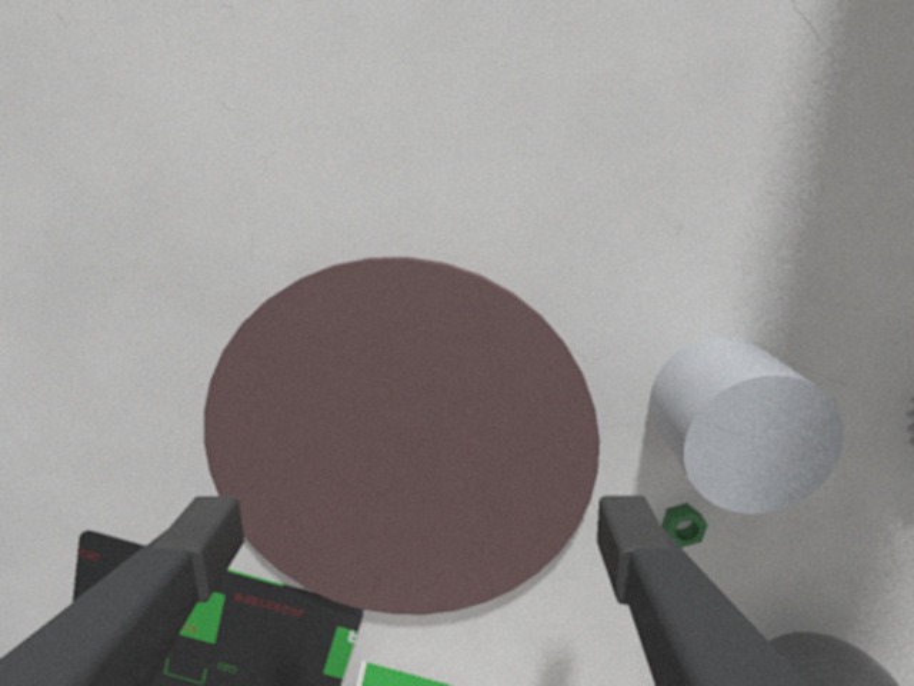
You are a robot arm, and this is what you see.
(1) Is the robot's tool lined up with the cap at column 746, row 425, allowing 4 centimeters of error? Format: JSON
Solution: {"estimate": false}
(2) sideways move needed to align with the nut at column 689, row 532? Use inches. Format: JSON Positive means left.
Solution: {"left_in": -2.7}
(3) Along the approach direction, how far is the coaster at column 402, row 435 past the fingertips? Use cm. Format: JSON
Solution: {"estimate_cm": 3.3}
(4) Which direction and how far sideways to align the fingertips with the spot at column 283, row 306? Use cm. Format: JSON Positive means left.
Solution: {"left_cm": 3.5}
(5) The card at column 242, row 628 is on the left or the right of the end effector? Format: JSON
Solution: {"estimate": "left"}
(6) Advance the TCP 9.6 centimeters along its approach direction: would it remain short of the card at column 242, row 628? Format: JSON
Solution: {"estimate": false}
